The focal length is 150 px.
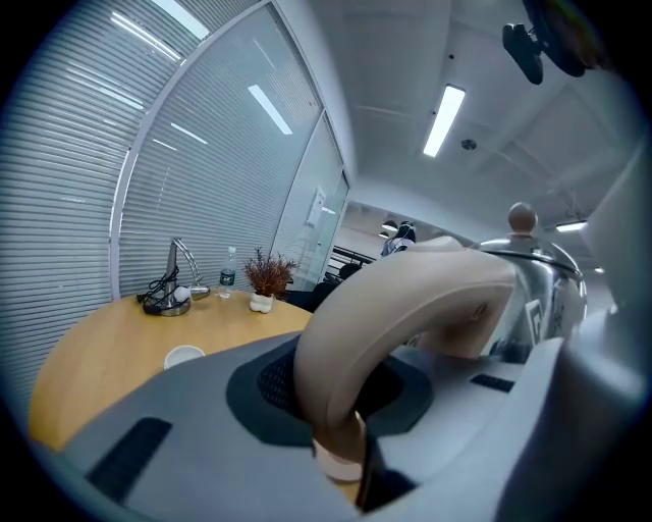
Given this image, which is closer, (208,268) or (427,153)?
(208,268)

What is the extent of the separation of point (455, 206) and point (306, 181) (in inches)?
122.15

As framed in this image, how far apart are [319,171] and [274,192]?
0.784 metres

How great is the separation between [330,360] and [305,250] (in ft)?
6.519

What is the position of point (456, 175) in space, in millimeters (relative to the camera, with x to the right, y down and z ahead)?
(2759, -1787, 2432)

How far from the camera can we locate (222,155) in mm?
594

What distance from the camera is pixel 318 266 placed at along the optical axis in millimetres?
2906

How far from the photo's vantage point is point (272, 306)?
701 millimetres

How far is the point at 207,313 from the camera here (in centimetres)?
46.5

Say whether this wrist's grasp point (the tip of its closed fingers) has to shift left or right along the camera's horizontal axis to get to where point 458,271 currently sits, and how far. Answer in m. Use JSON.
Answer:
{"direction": "right", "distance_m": 0.049}

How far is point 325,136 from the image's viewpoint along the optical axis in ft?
4.653

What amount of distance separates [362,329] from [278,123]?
1.255m

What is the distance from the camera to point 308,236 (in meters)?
1.966

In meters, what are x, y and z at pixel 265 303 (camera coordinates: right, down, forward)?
(-0.258, 0.183, 0.610)

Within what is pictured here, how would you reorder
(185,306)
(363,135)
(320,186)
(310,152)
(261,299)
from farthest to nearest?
(363,135) > (320,186) > (310,152) > (261,299) > (185,306)

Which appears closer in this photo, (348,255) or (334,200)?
(334,200)

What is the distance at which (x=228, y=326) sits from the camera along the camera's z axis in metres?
0.455

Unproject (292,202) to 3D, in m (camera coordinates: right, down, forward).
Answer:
(-0.313, -0.535, 1.355)

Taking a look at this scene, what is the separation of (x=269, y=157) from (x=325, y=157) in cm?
95.7

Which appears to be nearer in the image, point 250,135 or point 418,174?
point 250,135

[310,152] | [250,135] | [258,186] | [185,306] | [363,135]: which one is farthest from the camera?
[363,135]

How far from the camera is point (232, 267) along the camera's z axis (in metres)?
0.615

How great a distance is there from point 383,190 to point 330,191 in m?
1.469

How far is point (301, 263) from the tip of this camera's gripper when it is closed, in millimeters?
1973

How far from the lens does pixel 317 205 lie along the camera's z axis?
188.1 cm

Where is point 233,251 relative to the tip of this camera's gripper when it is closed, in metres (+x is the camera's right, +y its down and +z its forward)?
(-0.405, -0.091, 0.488)

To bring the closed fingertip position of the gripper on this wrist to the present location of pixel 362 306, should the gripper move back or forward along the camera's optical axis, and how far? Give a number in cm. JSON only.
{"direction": "back", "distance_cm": 4.4}
